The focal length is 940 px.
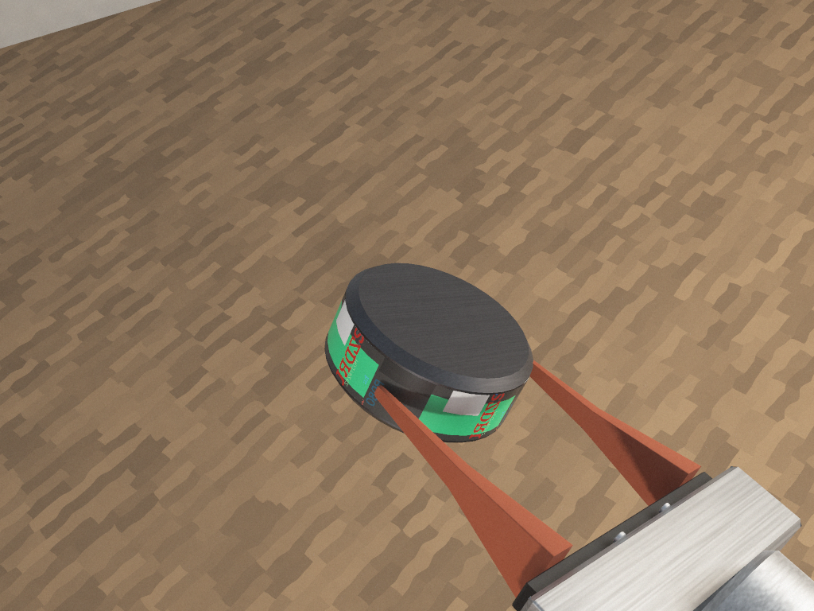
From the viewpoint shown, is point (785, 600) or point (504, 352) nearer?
point (785, 600)

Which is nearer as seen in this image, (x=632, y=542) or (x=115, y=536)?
(x=632, y=542)

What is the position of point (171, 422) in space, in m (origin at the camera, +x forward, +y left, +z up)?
(1.917, 0.481, -0.238)

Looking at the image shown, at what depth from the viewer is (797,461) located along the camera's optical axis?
1703 millimetres

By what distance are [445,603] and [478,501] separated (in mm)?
1349

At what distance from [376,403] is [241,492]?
1.487m

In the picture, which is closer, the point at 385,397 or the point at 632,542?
the point at 632,542

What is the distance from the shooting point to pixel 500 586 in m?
1.612

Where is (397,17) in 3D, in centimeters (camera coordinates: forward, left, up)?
(279.8, 2.7, 85.9)

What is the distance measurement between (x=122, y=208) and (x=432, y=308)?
211.7 centimetres

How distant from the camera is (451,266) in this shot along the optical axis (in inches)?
83.22

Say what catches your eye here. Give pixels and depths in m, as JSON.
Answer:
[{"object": "can", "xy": [428, 350], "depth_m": 0.367}]

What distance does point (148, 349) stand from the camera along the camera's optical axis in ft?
6.732

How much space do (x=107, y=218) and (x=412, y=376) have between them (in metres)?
2.143

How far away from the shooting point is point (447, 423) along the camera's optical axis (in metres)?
0.370

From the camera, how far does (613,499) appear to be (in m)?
1.695

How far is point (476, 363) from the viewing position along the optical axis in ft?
1.223

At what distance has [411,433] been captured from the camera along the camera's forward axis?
1.151 feet
